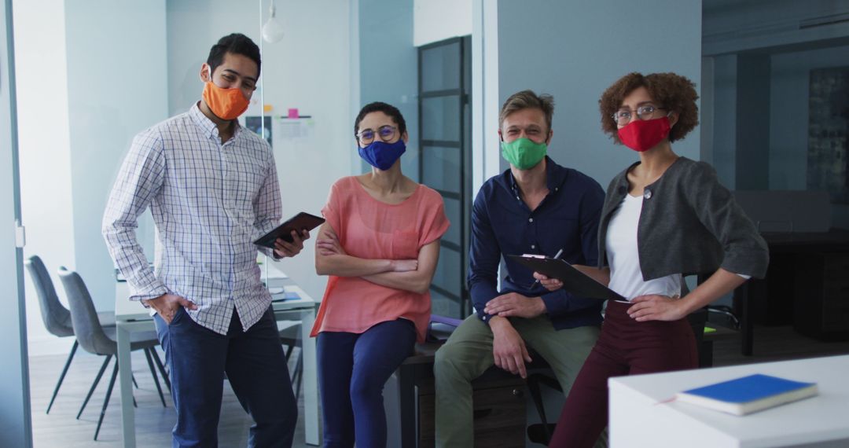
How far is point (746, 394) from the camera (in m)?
1.482
